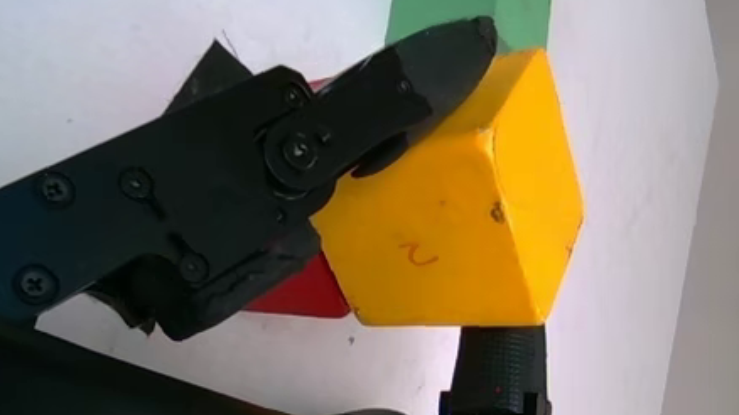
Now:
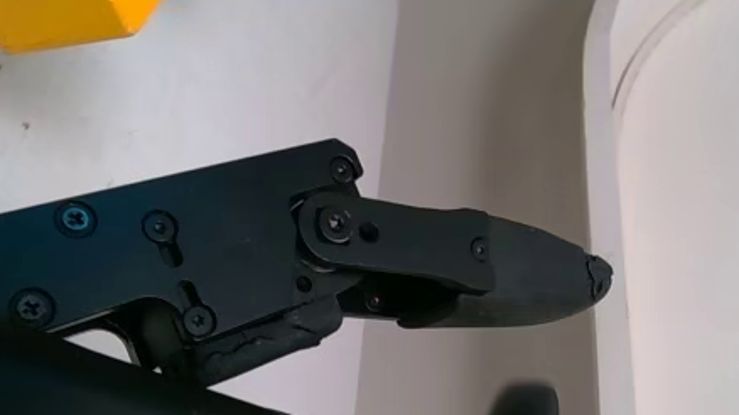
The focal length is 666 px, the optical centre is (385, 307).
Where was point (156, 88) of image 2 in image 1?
hidden
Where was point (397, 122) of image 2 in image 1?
[704, 237]
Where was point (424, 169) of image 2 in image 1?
[738, 296]
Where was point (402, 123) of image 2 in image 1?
[710, 239]
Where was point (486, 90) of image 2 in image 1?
out of view
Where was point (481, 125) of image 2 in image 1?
out of view
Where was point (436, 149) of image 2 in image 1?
out of view
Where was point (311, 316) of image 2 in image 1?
on the gripper
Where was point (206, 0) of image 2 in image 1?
hidden
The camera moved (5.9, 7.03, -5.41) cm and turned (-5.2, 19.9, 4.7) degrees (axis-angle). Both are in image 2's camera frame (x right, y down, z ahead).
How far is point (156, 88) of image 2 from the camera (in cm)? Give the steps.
In image 1: hidden, so can't triangulate
Estimated depth ≈ 37.0 cm
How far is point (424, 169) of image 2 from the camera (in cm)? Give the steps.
In image 1: (738, 296)
Lens distortion: small
Corrected for the turn = (738, 296) rotated by (5.2, -19.9, -4.7) degrees = (476, 222)
Parallax in y = 222 - 169 = 53 px
Pixels from centre = 222 - 307 = -85 px
Depth = (focal length * move down - pixels from centre * move ahead) / parallax = (666 * 7.03 - (-85) * (-5.41)) / 53 = (4681.98 - 459.85) / 53 = 4222.13 / 53 = 79.7 cm
